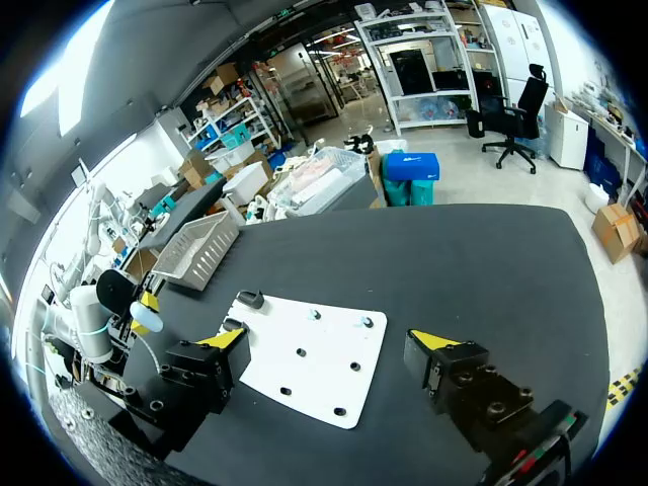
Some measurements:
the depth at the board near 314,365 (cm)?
25.6 centimeters.
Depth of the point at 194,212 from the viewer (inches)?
48.5 inches.
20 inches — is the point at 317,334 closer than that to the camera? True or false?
True.
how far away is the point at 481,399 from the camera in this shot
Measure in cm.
4.1 centimeters.
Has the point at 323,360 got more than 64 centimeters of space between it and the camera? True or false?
False.
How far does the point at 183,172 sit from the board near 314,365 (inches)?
154.6 inches.
